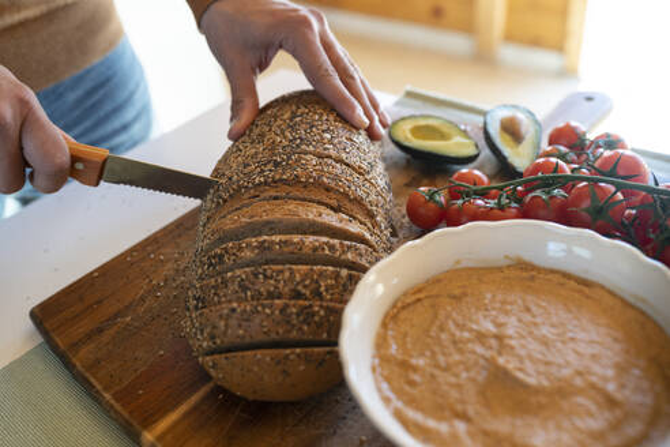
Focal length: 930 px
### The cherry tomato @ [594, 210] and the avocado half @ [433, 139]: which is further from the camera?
avocado half

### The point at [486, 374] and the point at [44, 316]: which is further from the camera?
point at [44, 316]

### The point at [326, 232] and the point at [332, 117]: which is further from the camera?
point at [332, 117]

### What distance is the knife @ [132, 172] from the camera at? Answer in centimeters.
66.2

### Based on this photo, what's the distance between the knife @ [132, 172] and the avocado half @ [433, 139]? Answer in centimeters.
27.0

